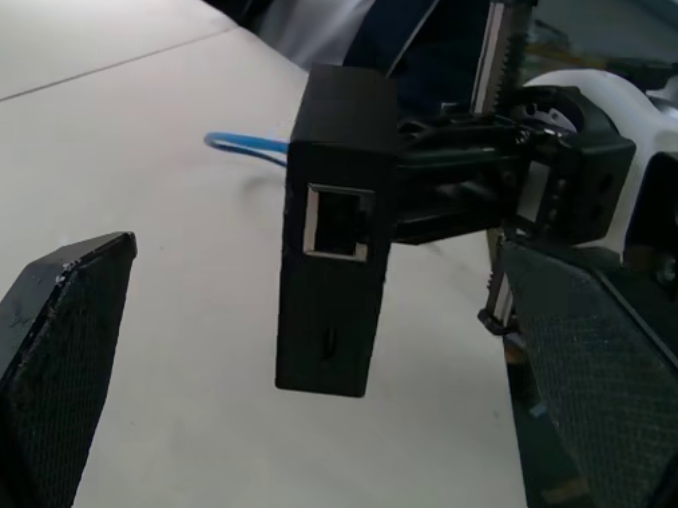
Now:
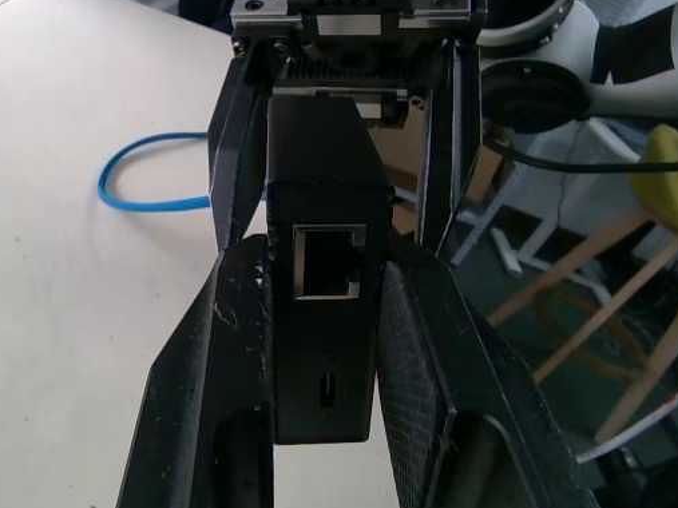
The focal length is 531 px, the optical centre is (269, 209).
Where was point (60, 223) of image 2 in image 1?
[201, 247]
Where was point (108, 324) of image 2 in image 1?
[224, 356]
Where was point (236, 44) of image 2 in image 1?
moved
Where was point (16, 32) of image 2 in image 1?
[198, 68]
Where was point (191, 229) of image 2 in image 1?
hidden
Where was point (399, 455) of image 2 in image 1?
on the gripper
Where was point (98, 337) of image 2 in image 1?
[212, 366]
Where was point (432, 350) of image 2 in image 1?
on the gripper
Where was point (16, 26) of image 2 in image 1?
[199, 62]
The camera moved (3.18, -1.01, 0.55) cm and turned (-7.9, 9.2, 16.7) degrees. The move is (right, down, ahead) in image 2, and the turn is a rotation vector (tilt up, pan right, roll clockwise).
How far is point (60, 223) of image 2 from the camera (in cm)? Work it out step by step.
Same point in image 1: (201, 247)
Lens distortion: small
Corrected for the turn = (201, 247) rotated by (7.9, -9.2, -16.7) degrees = (117, 206)
Disparity in x = 117 − 60 = 57 px
Pixels from centre = 117 − 269 = -152 px
Depth = (focal length × move right − pixels from centre × move ahead) ÷ disparity = (531 × 3.18 − (-152) × 0.55) ÷ 57 = (1688.58 − (-83.6)) ÷ 57 = 1772.18 ÷ 57 = 31.1 cm
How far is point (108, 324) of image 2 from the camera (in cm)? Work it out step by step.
Same point in image 1: (224, 356)
Lens distortion: small
Corrected for the turn = (224, 356) rotated by (7.9, -9.2, -16.7) degrees = (174, 301)
Disparity in x = 174 − 108 = 66 px
Pixels from centre = 174 − 269 = -95 px
Depth = (focal length × move right − pixels from centre × move ahead) ÷ disparity = (531 × 3.18 − (-95) × 0.55) ÷ 66 = (1688.58 − (-52.25)) ÷ 66 = 1740.83 ÷ 66 = 26.4 cm
